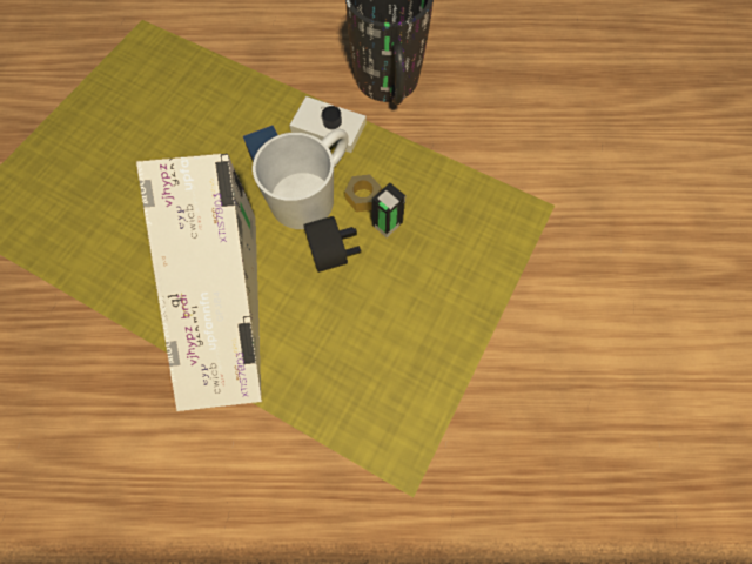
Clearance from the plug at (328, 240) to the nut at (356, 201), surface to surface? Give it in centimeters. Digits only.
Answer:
2.2
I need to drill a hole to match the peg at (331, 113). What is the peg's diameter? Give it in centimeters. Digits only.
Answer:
2.1
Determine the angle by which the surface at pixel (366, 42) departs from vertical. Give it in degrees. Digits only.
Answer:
2
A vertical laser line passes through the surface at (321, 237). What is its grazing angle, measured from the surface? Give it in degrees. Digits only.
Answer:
90
